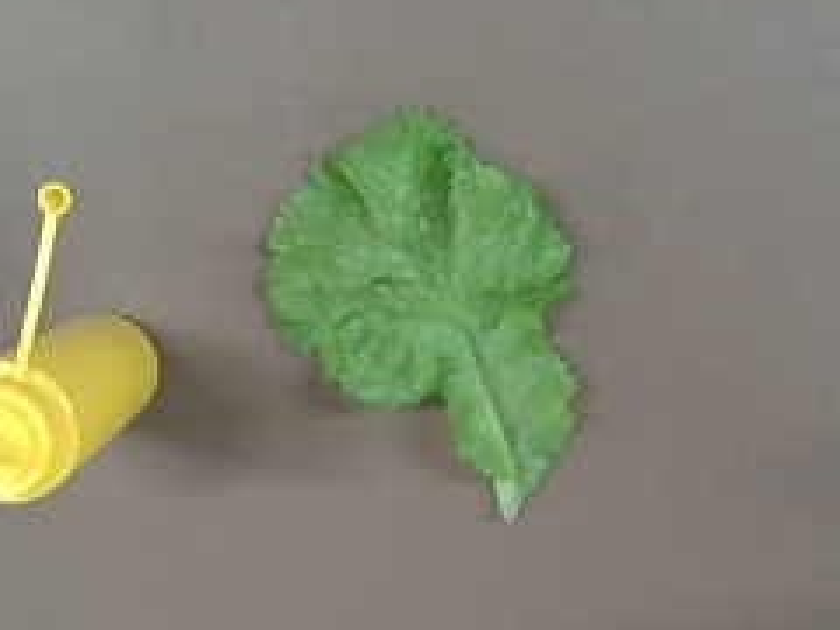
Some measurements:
In standard pixel coordinates, does the lettuce leaf have a smaller x-coordinate than the yellow plastic squeeze bottle at pixel (x=19, y=418)? Answer: no
If a person described the lettuce leaf as being to the left of the yellow plastic squeeze bottle at pixel (x=19, y=418) here, did they get it right? Answer: no
